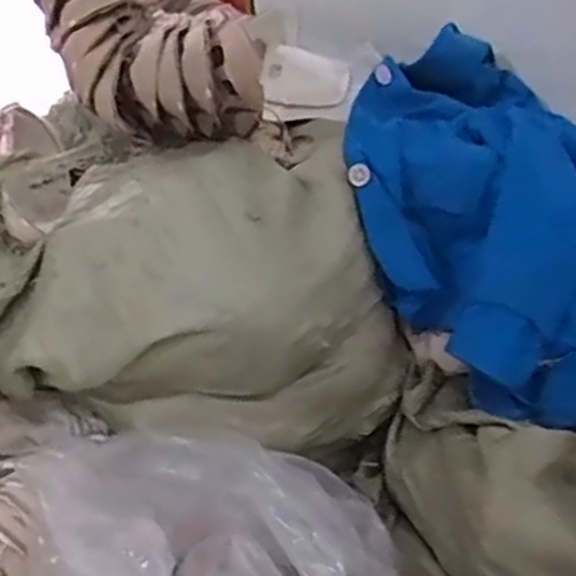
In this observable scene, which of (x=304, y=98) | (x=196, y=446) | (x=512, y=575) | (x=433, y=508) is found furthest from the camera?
(x=304, y=98)

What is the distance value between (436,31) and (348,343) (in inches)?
22.79

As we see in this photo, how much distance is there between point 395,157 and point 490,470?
43.3 cm

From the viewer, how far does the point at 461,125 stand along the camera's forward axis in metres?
1.15

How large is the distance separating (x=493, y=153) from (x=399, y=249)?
0.20 meters

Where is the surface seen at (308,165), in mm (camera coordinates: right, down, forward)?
(27, -159, 1029)

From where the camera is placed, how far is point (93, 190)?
1001 mm

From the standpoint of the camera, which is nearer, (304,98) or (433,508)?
(433,508)

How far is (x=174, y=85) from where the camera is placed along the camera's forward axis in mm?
953

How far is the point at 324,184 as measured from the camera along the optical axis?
1.01 m

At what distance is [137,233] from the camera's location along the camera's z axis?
883 mm

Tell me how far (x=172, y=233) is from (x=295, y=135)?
0.970 feet

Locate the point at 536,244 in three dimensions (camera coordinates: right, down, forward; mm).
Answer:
(331, -58, 1058)

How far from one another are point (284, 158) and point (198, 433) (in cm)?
38.5

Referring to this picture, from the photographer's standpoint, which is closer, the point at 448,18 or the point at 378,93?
the point at 378,93

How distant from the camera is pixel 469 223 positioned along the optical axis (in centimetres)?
106.2

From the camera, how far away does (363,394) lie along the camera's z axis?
1049mm

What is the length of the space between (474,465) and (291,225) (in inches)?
13.80

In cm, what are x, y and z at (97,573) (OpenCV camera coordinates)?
(-19.4, 29.1, 79.1)

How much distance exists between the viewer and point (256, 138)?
1060 mm

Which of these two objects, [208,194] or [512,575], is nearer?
[512,575]

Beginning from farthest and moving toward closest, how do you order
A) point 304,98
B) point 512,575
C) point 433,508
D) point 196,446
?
point 304,98 > point 433,508 > point 196,446 > point 512,575

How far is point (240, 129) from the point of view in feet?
3.41
